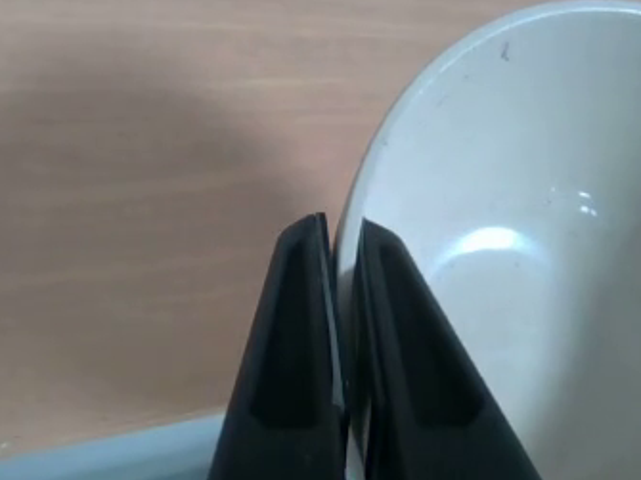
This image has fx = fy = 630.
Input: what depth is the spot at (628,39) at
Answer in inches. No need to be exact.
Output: That's 6 in.
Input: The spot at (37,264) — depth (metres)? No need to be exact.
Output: Somewhere near 0.21 m.
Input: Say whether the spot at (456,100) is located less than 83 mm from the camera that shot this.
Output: no
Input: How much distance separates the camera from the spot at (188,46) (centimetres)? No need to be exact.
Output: It's roughly 28 cm from the lens.
